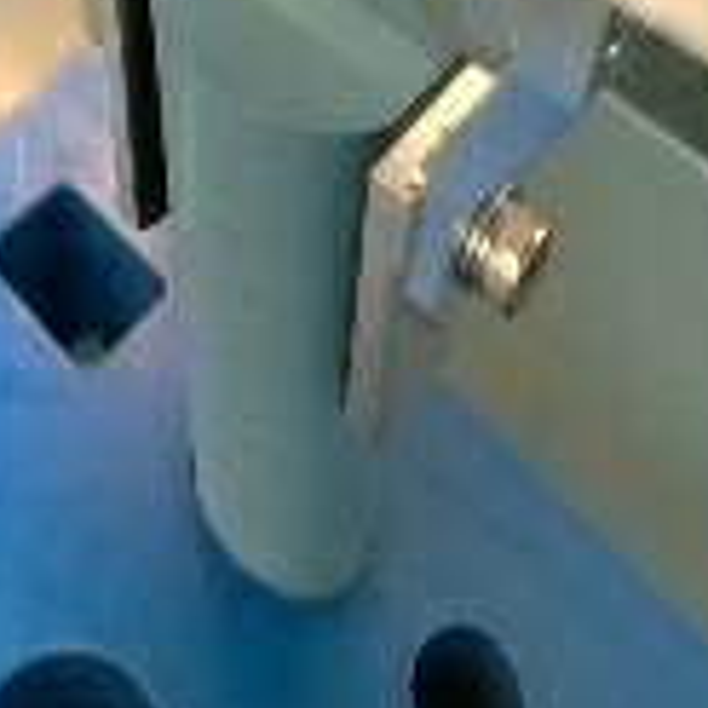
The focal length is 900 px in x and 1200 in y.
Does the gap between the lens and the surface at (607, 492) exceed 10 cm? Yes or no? yes
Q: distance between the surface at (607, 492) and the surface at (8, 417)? ~17.1 cm
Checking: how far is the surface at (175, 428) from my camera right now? ~20.9 cm
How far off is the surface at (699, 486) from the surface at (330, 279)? ~18.7 cm
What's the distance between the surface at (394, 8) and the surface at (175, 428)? ~10.7 cm
